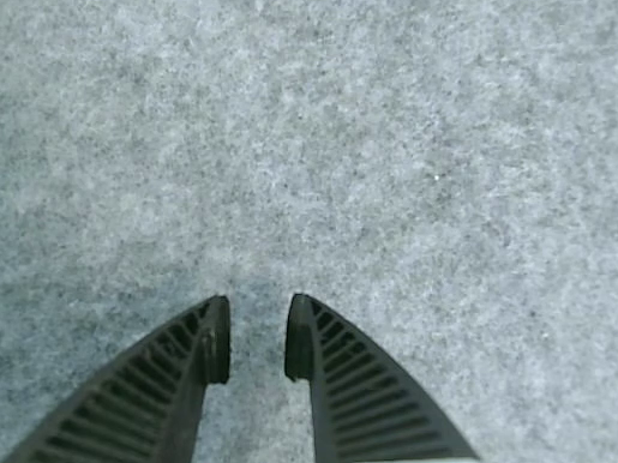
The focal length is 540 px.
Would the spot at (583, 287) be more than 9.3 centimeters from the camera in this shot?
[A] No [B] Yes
B
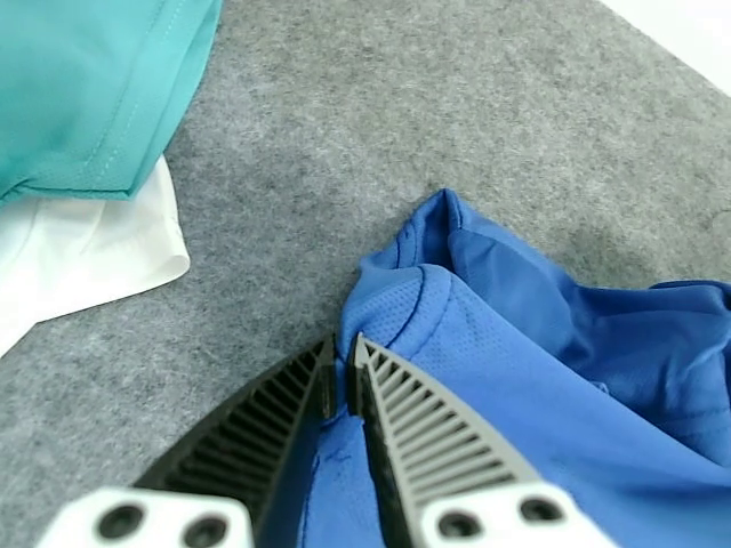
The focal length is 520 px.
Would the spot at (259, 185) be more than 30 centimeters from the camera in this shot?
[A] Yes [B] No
B
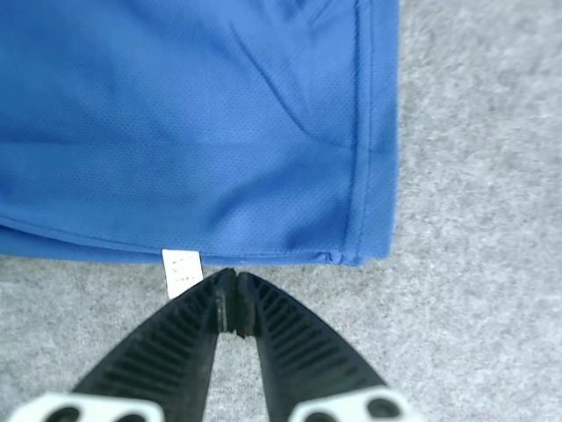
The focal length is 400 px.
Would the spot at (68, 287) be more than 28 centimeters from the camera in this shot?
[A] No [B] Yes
A
